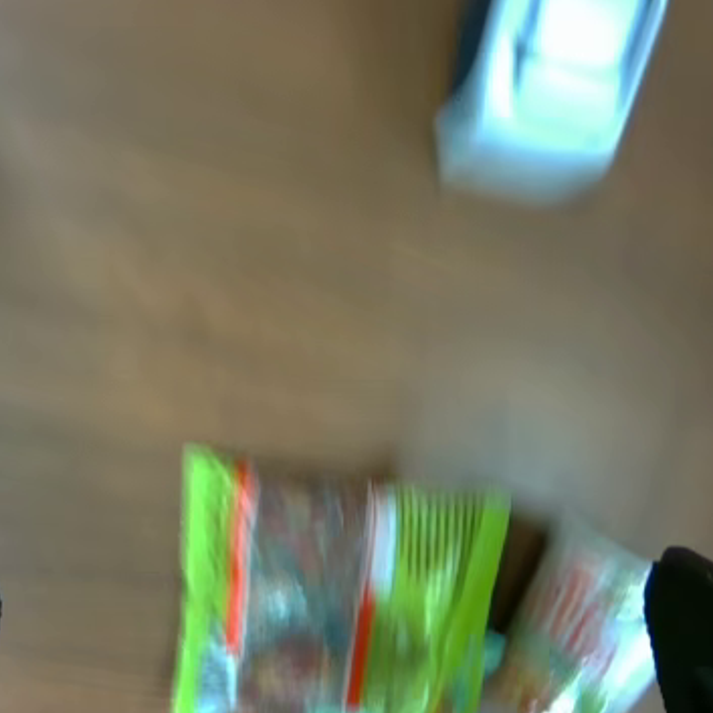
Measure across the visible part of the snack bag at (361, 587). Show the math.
Real span ≈ 16.6 cm
Endpoints: (185, 580), (490, 593)
Apparent span = √((490 - 185)² + (593 - 580)²) = 305 px
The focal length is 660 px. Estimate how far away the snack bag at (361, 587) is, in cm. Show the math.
Depth = focal length · real span / apparent span = 660 · 16.6 / 305 = 35.9 cm
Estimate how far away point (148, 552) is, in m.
0.340
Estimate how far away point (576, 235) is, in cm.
41.2
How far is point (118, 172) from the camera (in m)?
0.328
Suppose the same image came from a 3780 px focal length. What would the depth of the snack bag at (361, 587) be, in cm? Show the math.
Depth = focal length · real span / apparent span = 3780 · 16.6 / 305 = 205.7 cm
